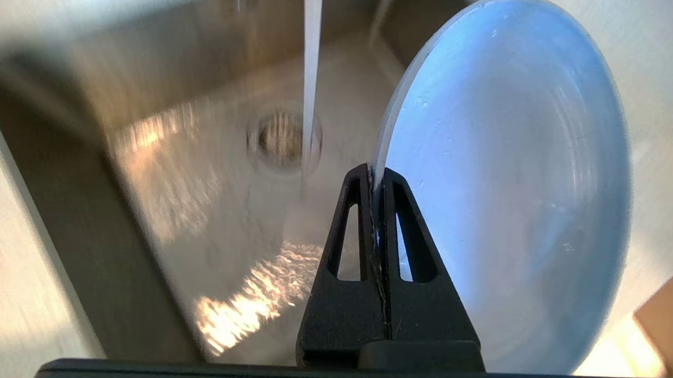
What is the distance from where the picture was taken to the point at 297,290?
0.49 m

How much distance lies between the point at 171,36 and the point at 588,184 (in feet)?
1.36

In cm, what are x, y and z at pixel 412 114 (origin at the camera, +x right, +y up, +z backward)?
(3.2, 3.2, -14.8)

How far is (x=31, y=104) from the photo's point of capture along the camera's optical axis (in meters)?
0.34

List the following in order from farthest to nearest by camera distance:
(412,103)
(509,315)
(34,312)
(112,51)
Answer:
(112,51)
(34,312)
(509,315)
(412,103)

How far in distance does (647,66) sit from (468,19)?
0.44 m

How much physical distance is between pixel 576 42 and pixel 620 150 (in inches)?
2.72

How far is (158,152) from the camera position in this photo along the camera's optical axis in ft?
1.67

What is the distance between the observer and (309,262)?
1.667 ft

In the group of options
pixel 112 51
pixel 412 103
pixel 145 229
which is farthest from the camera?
pixel 145 229

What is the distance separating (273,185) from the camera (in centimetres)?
53.1

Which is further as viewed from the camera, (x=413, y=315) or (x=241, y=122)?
(x=241, y=122)

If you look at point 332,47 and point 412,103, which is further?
point 332,47

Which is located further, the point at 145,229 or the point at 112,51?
the point at 145,229

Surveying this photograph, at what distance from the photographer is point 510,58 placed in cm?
16.8

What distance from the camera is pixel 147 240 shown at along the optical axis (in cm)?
46.7

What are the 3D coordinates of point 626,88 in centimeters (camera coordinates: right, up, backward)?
(36.0, 12.4, -42.6)

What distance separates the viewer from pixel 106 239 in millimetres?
354

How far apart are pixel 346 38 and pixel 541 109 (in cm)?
43.9

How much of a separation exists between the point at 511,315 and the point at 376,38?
51.4cm

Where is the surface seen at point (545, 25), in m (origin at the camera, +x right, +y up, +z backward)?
(0.098, 0.077, -0.162)

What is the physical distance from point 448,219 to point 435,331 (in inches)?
4.16

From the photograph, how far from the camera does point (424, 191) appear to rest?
0.531 ft
